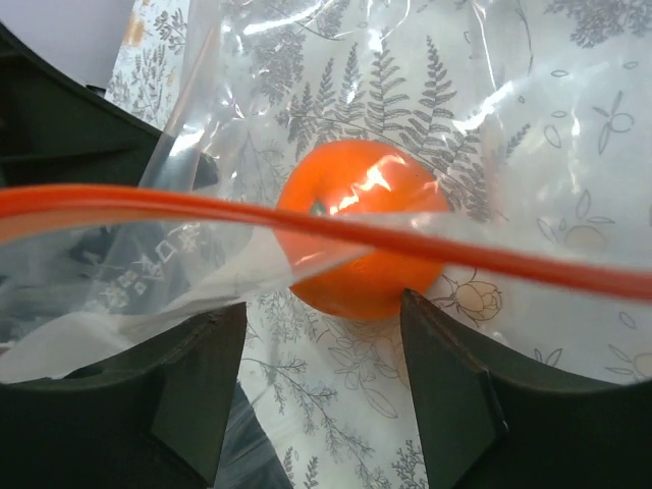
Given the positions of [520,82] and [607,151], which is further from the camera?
[520,82]

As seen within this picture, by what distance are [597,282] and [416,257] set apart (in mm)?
61

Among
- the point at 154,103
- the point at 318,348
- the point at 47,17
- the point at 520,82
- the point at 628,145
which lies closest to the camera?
the point at 628,145

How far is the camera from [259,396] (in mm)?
253

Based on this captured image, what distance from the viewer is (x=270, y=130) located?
0.867 feet

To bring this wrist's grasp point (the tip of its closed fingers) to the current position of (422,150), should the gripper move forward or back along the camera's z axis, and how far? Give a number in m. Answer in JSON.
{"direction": "forward", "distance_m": 0.037}

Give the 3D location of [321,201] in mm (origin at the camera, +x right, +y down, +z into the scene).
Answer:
(-2, -18, 150)

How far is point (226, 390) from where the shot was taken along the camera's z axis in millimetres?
121

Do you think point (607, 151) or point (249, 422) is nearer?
point (607, 151)

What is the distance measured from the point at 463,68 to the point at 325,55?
0.091m

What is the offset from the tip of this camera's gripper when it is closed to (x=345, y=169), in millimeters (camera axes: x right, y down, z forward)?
(9, -49, -1)

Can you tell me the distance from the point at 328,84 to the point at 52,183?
15.0cm

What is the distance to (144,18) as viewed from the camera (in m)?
0.431

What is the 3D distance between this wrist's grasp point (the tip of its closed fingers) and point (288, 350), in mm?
99

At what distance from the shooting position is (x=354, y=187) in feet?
0.475

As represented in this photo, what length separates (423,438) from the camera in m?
0.117

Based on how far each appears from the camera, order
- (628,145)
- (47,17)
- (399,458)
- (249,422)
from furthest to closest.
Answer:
(47,17) → (249,422) → (399,458) → (628,145)

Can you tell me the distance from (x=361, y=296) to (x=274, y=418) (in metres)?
0.132

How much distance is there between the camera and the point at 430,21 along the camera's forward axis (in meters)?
0.187

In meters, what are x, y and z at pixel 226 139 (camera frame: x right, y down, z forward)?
(-0.075, -0.082, 0.299)

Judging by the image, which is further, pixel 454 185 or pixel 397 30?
pixel 397 30

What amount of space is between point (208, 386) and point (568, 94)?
0.157 m

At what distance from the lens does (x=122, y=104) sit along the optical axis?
456 millimetres

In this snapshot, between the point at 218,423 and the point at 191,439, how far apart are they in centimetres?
2.2

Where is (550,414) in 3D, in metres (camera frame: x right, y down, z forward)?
(0.028, 0.021, 0.050)

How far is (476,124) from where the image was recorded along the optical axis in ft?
0.554

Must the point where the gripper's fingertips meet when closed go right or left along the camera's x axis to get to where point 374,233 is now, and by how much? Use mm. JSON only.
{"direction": "right", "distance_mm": 18}
